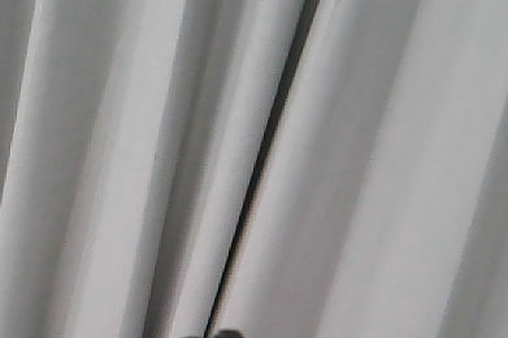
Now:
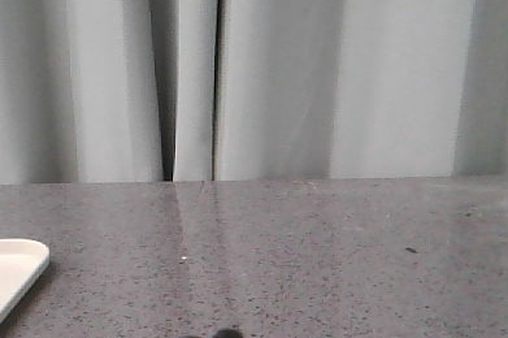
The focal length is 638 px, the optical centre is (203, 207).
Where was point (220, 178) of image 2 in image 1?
out of view
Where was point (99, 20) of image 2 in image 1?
[99, 321]
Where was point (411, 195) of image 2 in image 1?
out of view
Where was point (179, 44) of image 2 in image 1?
out of view
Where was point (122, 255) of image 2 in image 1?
out of view
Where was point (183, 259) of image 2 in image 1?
out of view
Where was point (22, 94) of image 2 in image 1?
out of view
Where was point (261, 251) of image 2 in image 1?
out of view
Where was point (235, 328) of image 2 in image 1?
out of view
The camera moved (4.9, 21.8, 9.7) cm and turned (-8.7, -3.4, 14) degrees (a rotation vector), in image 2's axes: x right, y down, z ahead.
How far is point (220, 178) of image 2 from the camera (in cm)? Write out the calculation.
Match in image 1: out of view, so can't triangulate
Estimated depth ≈ 65.7 cm
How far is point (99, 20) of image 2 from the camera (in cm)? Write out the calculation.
Match in image 1: (99, 321)
Lens distortion: small
With the camera's turn undone = (99, 321) rotated by (8.7, 3.4, -14) degrees = (157, 240)
Shift in y = 240 - 20 = 220 px
Pixels from centre = 240 - 207 = 33 px
Depth = (focal length * move down - pixels from centre * move ahead) / shift = (638 * 21.8 - 33 * 9.7) / 220 = (13908.4 - 320.1) / 220 = 13588.3 / 220 = 61.8 cm
